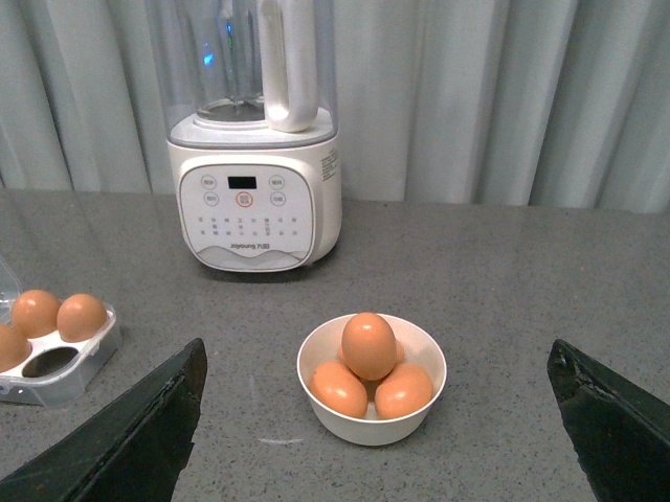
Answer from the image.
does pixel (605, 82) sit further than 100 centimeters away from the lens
No.

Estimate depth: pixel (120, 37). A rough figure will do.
Approx. 64 centimeters.

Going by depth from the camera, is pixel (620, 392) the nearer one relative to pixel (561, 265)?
Yes.

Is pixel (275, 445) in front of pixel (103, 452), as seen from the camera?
No.

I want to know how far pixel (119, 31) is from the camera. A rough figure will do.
Approx. 63 centimeters.

